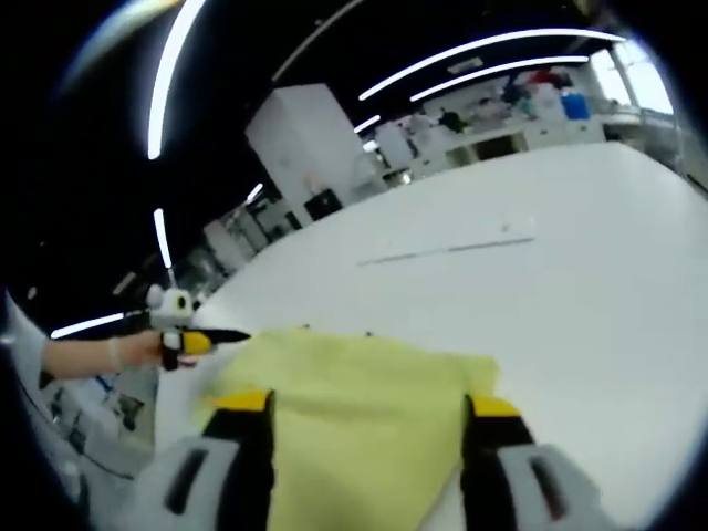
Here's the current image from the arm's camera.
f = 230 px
The estimated depth of the point at (254, 105) from the camera is eighty-five inches.
Between the point at (294, 349) and the point at (268, 120), the one more in the foreground is the point at (294, 349).
The point at (457, 459) appears at a camera distance of four inches.
Between the point at (538, 306) and the point at (453, 277), the one that comes first in depth is the point at (538, 306).
The photo places the point at (333, 112) at a depth of ninety-nine inches.
